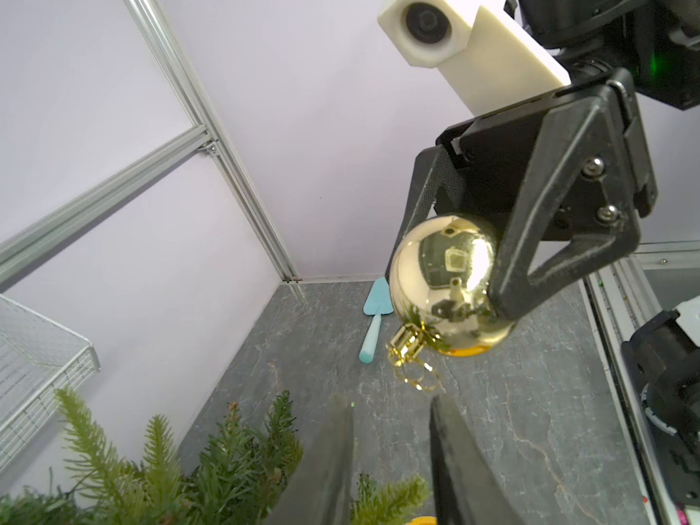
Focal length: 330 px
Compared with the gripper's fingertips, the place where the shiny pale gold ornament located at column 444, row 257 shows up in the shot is higher.
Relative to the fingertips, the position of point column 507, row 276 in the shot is higher.
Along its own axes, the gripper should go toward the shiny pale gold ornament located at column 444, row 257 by 2 cm right and 3 cm up.
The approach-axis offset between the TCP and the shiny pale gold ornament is 4 cm.
